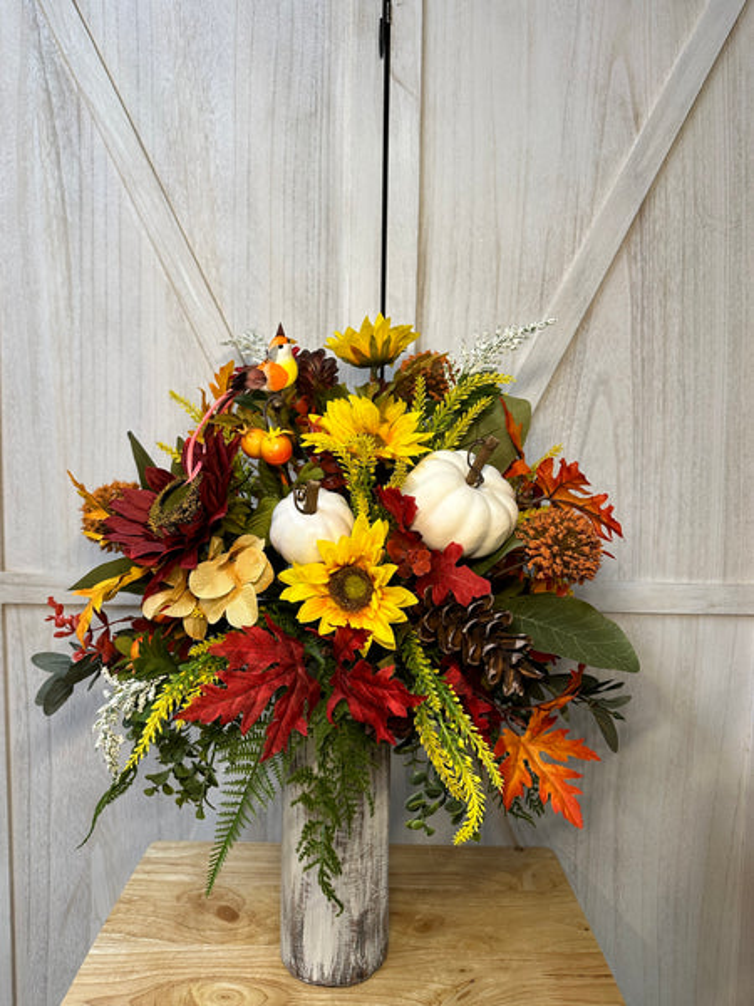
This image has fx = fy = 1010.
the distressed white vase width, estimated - 10.6 centimeters.
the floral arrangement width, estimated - 55.1 centimeters.
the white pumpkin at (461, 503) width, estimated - 10.9 centimeters.
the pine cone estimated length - 11.8 centimeters.
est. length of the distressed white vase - 24.7 centimeters.
